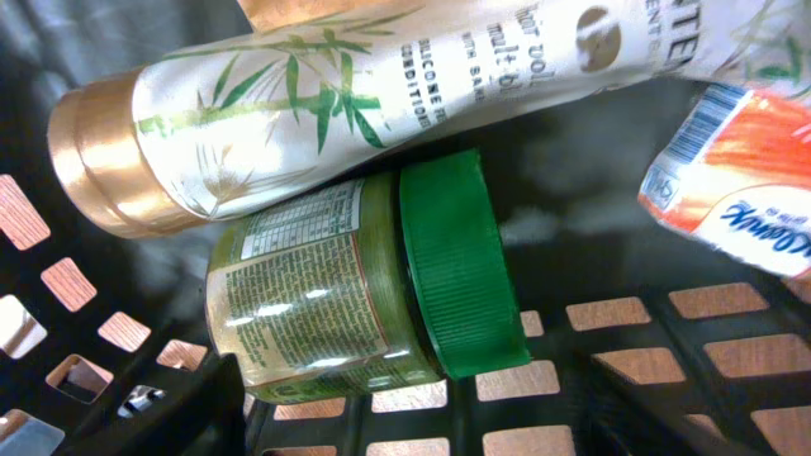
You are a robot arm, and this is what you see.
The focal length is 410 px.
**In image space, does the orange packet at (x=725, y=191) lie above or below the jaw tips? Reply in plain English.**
The orange packet at (x=725, y=191) appears above the jaw tips in the picture.

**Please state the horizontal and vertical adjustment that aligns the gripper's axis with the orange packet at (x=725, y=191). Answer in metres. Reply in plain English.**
To line the gripper up with the orange packet at (x=725, y=191) in its own frame, it should move 0.098 m right and 0.028 m up.

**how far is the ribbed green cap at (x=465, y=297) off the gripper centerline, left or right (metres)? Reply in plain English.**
The horizontal offset in the image from the tool tip to the ribbed green cap at (x=465, y=297) is 0.015 m right.

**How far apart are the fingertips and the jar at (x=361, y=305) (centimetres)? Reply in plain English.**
Measured at the fingertips, my distance to the jar at (x=361, y=305) is 1.9 cm.

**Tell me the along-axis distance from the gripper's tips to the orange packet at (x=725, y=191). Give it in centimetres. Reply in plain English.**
The orange packet at (x=725, y=191) lies ahead of the gripper tips, along the gripper axis, by 4.6 cm.

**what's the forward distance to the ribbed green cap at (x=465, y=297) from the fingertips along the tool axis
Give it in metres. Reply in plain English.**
The fingertips would come level with the ribbed green cap at (x=465, y=297) after a forward move of 0.010 m.

